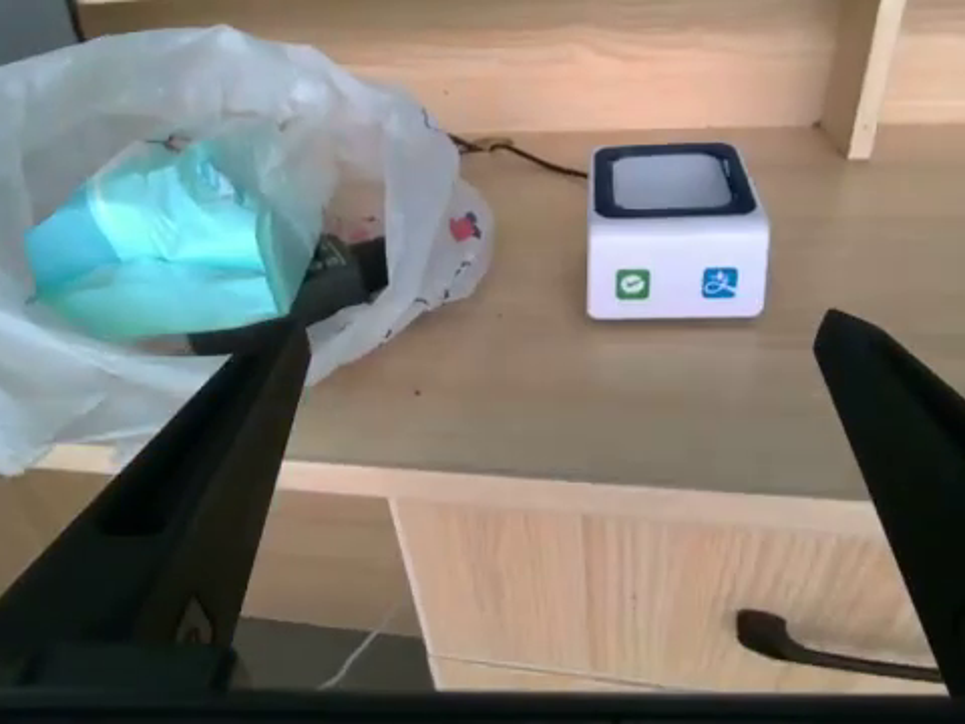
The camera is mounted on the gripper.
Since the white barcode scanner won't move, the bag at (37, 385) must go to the right in the image to meet it.
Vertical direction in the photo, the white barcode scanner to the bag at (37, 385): down.
